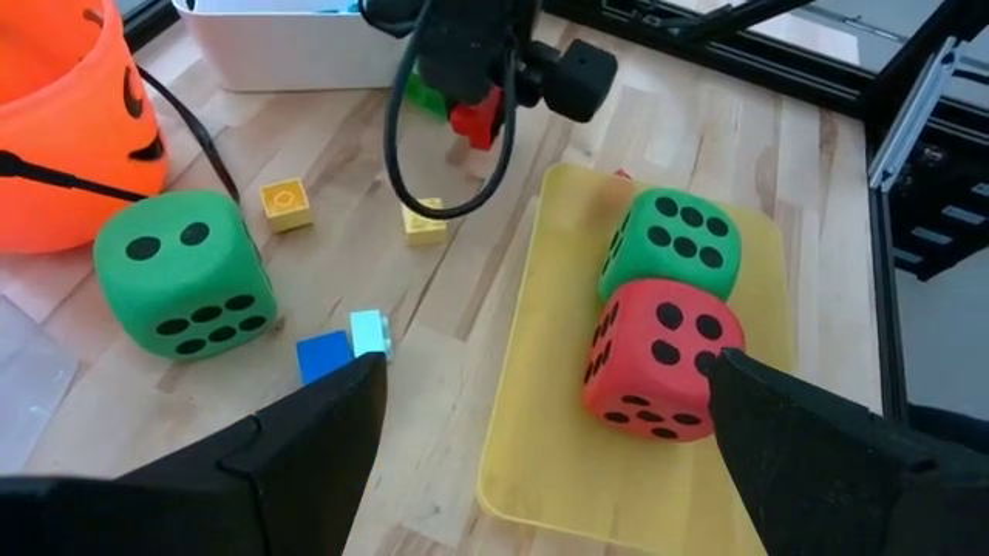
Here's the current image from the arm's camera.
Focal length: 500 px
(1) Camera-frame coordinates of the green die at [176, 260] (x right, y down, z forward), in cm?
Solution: -18.4, -1.3, 28.3
